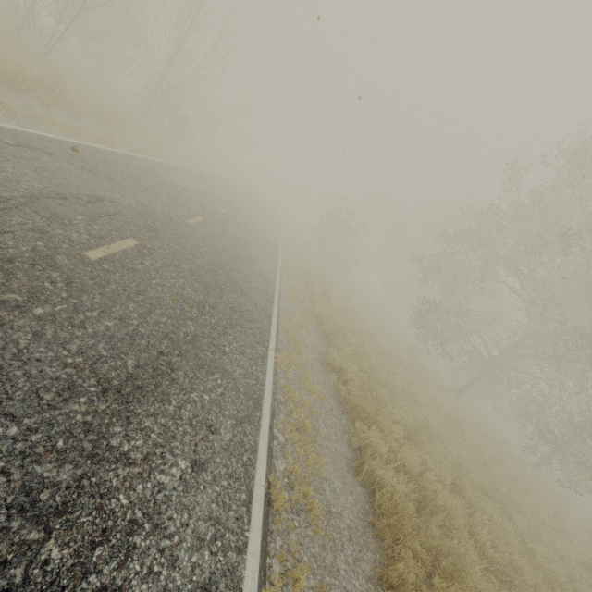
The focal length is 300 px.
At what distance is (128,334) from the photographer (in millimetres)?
3893

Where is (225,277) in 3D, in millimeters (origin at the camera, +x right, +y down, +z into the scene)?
(-1887, -506, 7895)

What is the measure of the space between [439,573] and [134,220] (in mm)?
8688

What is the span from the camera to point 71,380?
2910 mm

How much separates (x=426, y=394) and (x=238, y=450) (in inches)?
471

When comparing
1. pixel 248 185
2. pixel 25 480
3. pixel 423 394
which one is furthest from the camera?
pixel 248 185

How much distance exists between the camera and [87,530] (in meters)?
2.17

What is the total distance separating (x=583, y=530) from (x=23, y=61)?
30.2 meters

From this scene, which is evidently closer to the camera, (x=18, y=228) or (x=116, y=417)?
(x=116, y=417)

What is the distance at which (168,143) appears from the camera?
19.0m

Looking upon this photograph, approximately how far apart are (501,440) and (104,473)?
23.9 m

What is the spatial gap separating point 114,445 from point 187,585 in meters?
1.29

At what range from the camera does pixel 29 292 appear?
3.33m

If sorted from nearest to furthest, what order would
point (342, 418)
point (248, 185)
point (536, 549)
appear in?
1. point (342, 418)
2. point (536, 549)
3. point (248, 185)

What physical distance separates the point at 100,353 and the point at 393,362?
13.3 metres

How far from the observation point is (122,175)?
28.0 ft

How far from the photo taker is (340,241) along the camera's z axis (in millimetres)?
30219

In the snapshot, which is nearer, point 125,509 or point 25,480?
point 25,480

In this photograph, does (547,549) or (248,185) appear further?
(248,185)

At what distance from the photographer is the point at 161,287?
5316 millimetres

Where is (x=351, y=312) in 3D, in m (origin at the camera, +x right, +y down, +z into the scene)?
(3.09, 0.89, 16.36)

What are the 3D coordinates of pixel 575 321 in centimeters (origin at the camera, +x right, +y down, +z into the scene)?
(1622, 147, 1716)

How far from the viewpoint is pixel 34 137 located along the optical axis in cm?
670
